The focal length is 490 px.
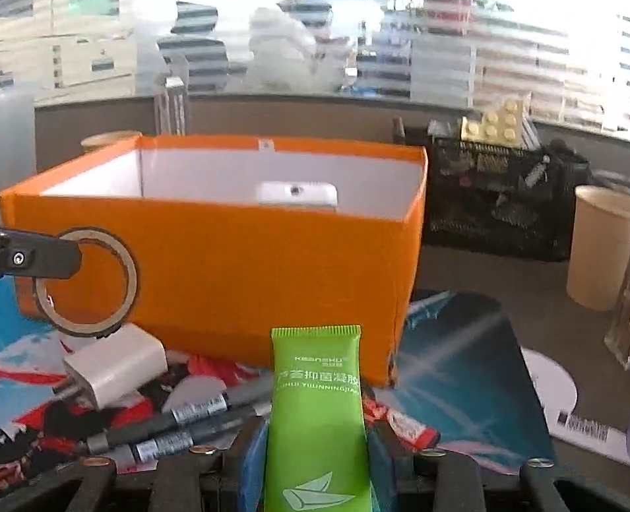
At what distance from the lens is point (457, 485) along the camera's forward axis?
0.077 m

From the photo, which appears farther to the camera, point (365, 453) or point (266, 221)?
point (266, 221)

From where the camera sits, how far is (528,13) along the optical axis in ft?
1.575

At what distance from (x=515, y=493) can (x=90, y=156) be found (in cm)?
42.7

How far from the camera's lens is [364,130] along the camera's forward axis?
1.890 feet

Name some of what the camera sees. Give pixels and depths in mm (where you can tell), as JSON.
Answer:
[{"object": "red bar", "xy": [409, 426]}, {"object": "green tube", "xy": [320, 436], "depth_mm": 118}, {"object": "black basket", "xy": [504, 205], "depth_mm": 474}, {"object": "white charger", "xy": [115, 367], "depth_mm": 260}]

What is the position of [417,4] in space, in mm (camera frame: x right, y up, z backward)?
(116, 294, -511)

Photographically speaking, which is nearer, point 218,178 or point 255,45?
point 218,178

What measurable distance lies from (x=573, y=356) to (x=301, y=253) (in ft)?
0.698

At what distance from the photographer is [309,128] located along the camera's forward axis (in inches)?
23.30

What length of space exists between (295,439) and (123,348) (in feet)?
0.629

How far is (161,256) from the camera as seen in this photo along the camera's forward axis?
280 mm

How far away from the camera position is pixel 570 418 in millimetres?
253

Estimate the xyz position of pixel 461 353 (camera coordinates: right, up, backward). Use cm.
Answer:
(9.8, -6.4, -31.5)

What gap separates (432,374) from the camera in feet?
0.963

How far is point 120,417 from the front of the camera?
0.251 m

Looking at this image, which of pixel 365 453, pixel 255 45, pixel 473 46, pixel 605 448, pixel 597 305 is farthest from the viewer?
pixel 255 45

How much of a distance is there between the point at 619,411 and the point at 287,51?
1.699 feet
